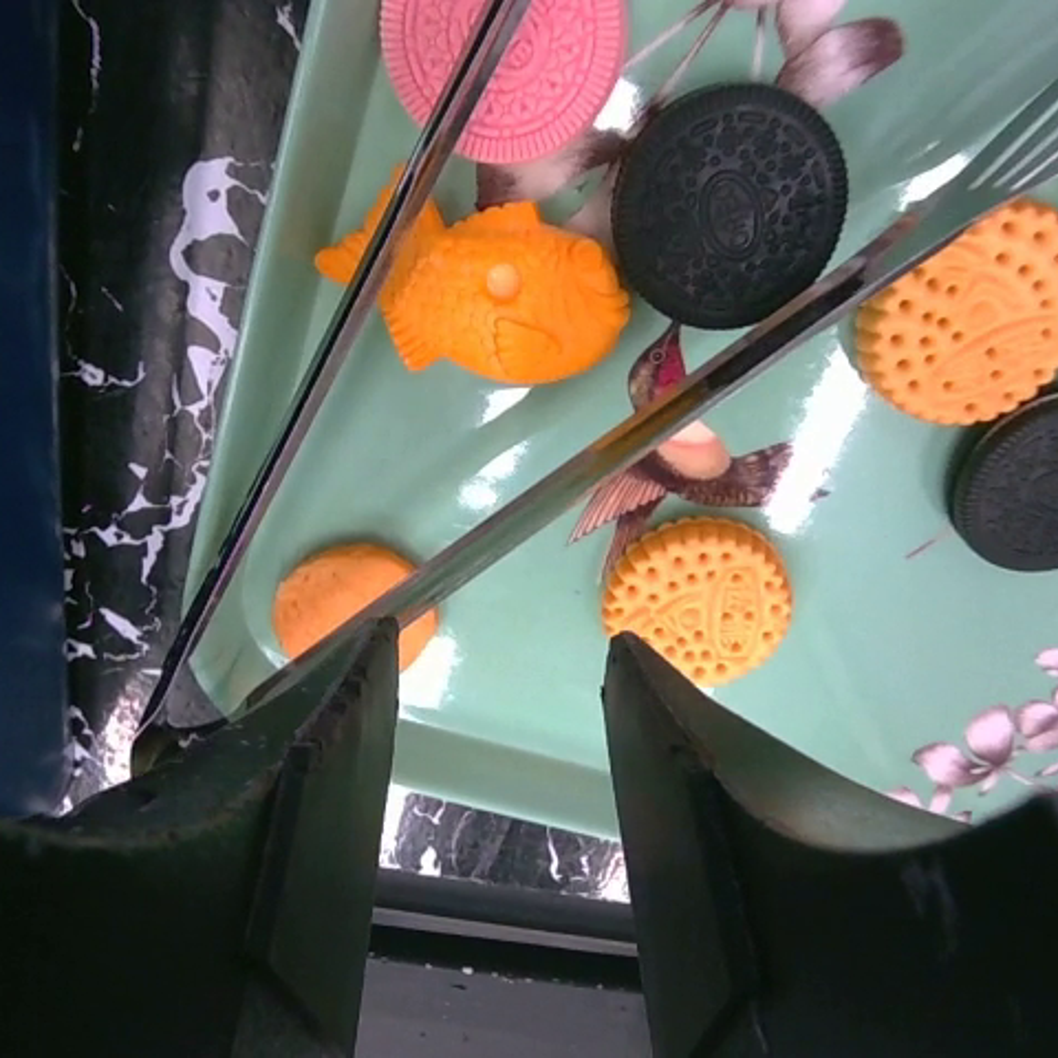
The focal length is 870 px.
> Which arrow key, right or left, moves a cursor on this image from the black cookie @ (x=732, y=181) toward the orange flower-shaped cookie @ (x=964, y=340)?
right
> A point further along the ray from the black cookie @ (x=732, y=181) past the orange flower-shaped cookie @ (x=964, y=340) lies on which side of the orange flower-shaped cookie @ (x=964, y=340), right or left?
right
